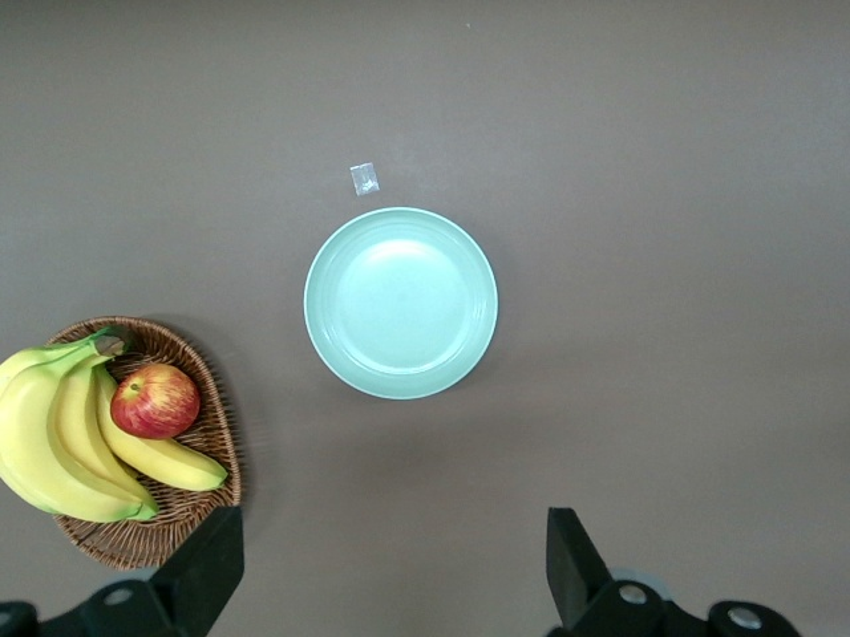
Q: how wide would u say the mint-green plate is
A: Approximately 7.8 inches.
